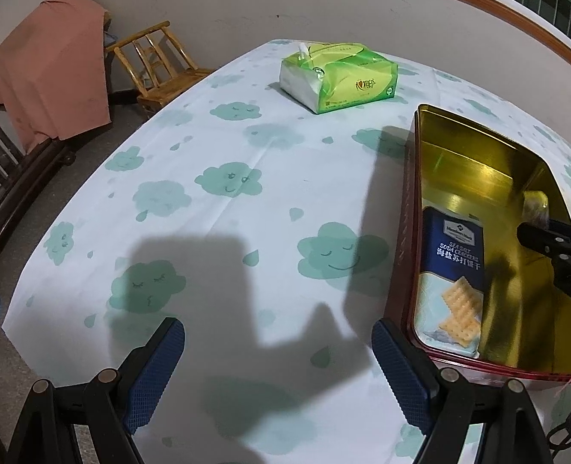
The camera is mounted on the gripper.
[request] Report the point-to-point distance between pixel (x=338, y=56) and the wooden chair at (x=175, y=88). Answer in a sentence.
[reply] My estimate is 1169 millimetres.
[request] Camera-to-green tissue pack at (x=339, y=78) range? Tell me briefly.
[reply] Close to 267 millimetres.
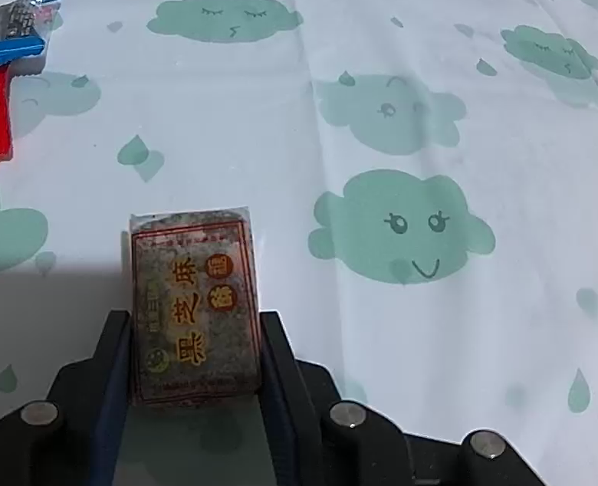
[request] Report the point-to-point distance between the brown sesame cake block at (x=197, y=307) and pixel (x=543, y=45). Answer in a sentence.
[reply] My estimate is 242 millimetres.
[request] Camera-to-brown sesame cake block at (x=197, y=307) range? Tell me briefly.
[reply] Close to 109 millimetres.
